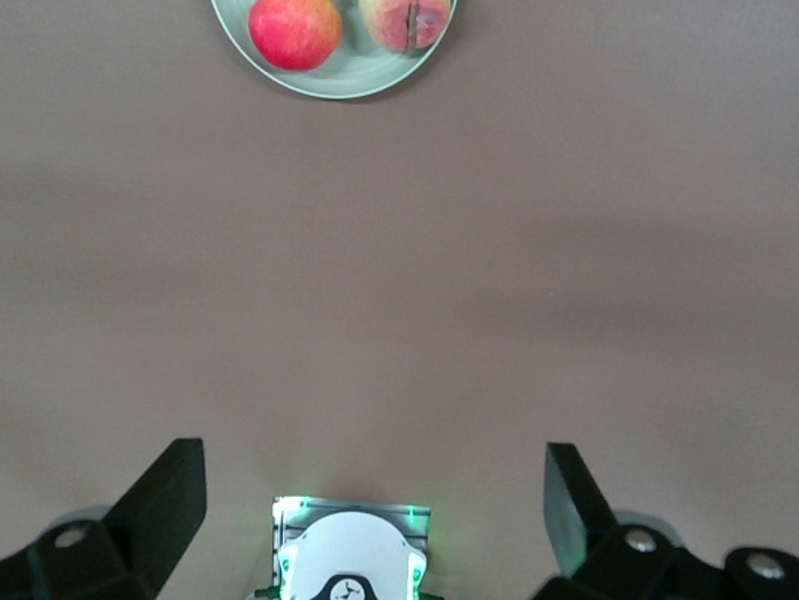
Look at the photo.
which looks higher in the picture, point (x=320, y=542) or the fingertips the fingertips
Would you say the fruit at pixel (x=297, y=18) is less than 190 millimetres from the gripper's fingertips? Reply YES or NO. NO
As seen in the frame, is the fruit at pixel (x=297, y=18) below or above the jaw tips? above
